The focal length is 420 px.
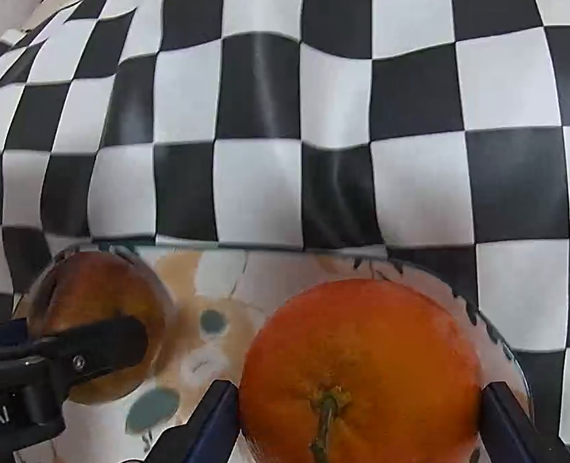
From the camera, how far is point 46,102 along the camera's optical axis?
20.4cm

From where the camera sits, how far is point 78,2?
0.229m

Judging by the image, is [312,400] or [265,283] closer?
[312,400]

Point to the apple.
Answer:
[97, 307]

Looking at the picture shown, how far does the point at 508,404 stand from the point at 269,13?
0.517 ft

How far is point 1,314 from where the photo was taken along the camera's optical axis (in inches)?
8.44

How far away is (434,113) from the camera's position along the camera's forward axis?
0.489 ft

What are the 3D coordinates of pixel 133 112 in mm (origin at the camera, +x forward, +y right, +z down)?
(183, -73, -57)

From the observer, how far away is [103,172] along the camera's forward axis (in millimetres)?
190

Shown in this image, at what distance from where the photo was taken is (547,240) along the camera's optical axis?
0.427 feet

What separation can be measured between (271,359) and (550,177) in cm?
11.5

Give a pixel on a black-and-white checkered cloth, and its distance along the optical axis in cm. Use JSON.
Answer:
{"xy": [429, 124], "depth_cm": 15.0}

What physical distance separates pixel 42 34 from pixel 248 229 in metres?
0.220

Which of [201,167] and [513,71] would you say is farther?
[201,167]

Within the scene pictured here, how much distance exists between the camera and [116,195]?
189mm

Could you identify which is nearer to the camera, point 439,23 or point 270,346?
point 270,346

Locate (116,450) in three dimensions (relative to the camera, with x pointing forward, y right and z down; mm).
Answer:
(184, -93, 109)

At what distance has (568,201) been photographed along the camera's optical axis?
0.125 metres

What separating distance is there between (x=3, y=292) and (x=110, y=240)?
102 mm
